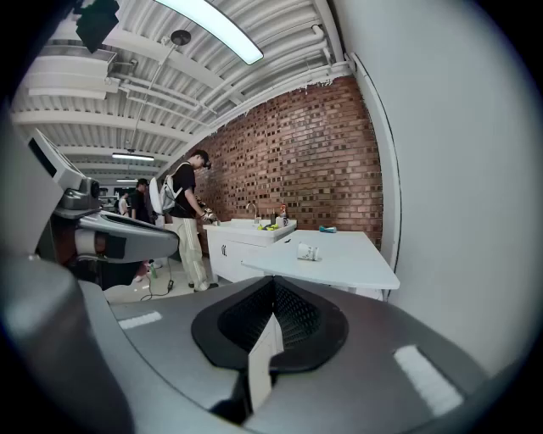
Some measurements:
what is distance between the spot at 178,153 and the spot at 305,188
Report lengths in m. Just the number. 3.96
Depth check: which is nearer the camera, the spot at 178,153 or the spot at 362,235? spot at 362,235
In this picture, how far from the camera is the spot at 304,204, in m? Just the number. 1.31
Which has the larger distance to the camera, the spot at 260,209 or the spot at 305,188? spot at 260,209
